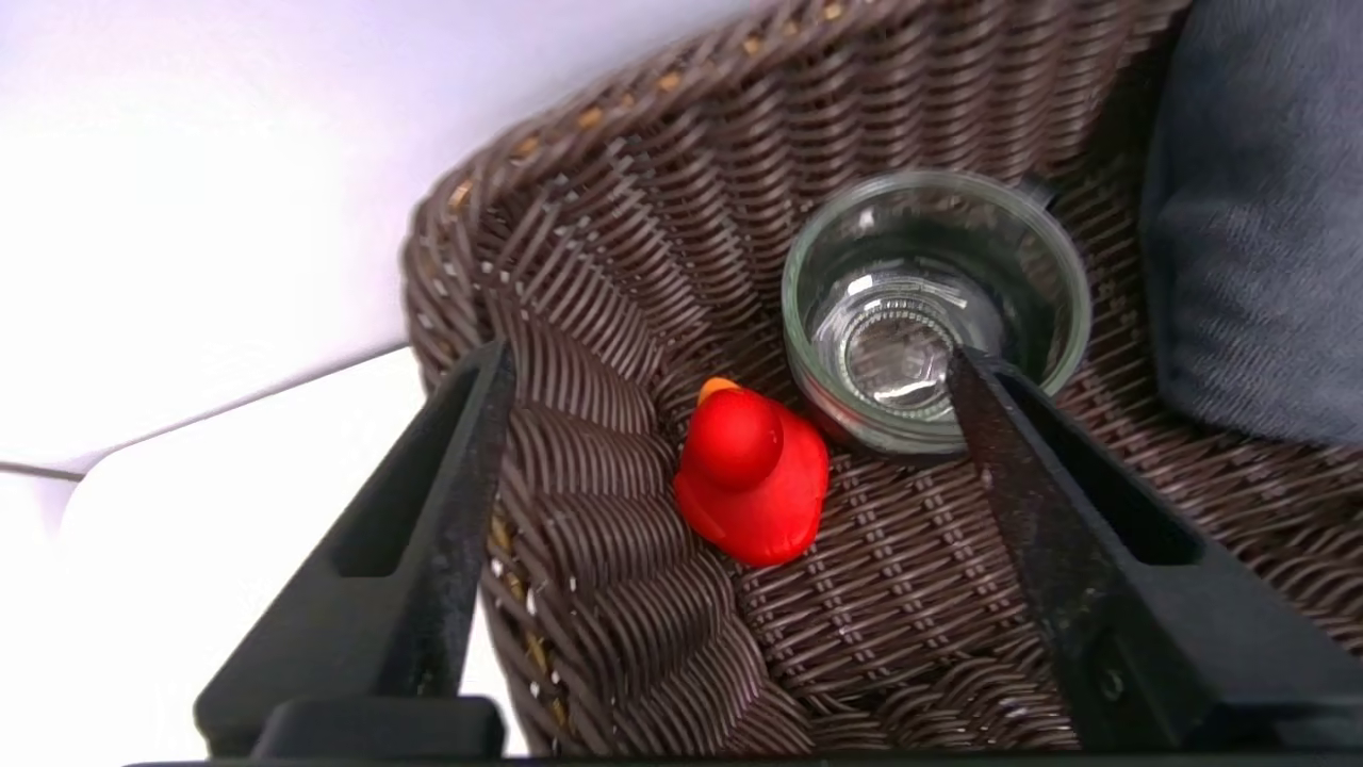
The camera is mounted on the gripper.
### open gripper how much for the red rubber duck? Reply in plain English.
About 1.7 in across.

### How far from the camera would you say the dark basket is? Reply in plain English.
I'd say 7.5 in.

